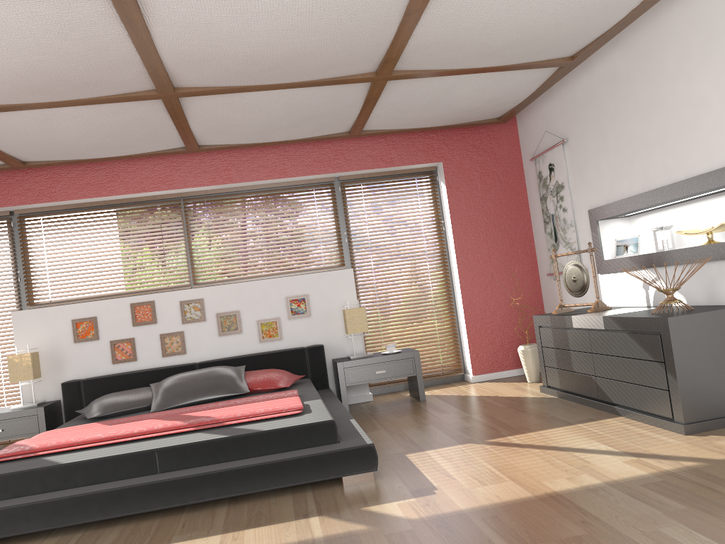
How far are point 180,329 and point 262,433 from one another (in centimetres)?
245

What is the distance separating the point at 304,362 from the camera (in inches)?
212

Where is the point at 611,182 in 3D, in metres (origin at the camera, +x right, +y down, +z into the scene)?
(1.83, -0.66, 4.63)

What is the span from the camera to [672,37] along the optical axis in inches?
149

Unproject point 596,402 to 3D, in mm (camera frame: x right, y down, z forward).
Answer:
(1521, 849, 4082)

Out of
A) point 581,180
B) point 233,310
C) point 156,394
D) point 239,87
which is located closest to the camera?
point 239,87

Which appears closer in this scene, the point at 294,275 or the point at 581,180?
the point at 581,180

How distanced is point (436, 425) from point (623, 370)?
4.12 ft

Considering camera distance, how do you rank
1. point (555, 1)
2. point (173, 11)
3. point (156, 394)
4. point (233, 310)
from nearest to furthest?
point (173, 11)
point (555, 1)
point (156, 394)
point (233, 310)

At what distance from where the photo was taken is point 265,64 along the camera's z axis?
362 centimetres

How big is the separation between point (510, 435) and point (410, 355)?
165 centimetres

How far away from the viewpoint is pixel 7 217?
556 centimetres

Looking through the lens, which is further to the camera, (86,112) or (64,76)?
(86,112)

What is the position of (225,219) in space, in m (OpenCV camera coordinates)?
(-1.28, -0.49, 5.87)

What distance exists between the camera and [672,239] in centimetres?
434

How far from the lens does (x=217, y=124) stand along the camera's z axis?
4.67 meters

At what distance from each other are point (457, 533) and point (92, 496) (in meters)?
1.73

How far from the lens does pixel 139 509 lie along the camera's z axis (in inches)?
117

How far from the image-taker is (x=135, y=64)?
11.4ft

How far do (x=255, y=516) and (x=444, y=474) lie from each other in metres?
0.93

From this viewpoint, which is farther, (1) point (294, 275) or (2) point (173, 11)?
(1) point (294, 275)

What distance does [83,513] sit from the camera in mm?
2936

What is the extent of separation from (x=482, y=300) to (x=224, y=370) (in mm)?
2517
